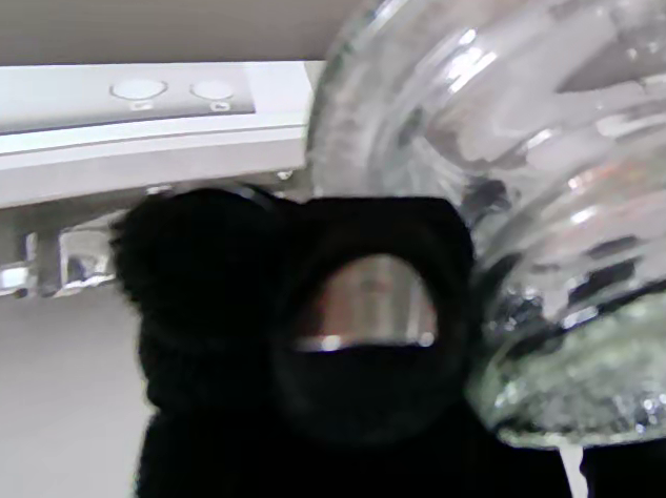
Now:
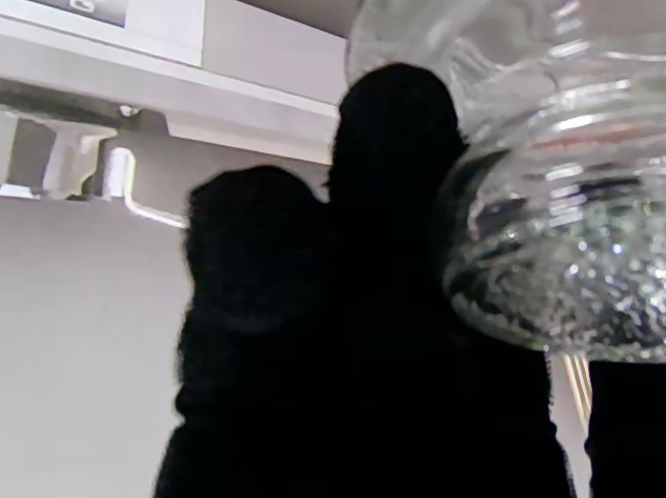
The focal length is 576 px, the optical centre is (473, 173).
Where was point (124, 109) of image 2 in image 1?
[281, 175]
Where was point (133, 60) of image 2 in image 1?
[271, 135]
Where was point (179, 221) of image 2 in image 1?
hidden
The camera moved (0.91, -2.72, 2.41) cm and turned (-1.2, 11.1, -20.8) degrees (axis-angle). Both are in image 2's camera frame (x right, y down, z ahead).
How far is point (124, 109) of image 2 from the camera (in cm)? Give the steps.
Match in image 1: (281, 175)
Lens distortion: small
Without the rotation = (281, 175) rotated by (1.2, -11.1, 20.8) degrees = (164, 67)
Disparity in y = 67 - 109 = -42 px
Pixels from centre = 67 - 173 = -106 px
Depth = (focal length · move down - pixels from centre · move ahead) / disparity = (576 · (-2.72) - (-106) · 2.41) / (-42) = (-1566.72 - (-255.46)) / (-42) = -1311.26 / (-42) = 31.2 cm
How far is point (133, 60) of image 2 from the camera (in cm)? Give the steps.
Match in image 1: (271, 135)
Lens distortion: small
Without the rotation = (271, 135) rotated by (1.2, -11.1, 20.8) degrees = (169, 22)
Disparity in y = 22 - 60 = -38 px
Pixels from centre = 22 - 173 = -151 px
Depth = (focal length · move down - pixels from centre · move ahead) / disparity = (576 · (-2.72) - (-151) · 2.41) / (-38) = (-1566.72 - (-363.91)) / (-38) = -1202.81 / (-38) = 31.7 cm
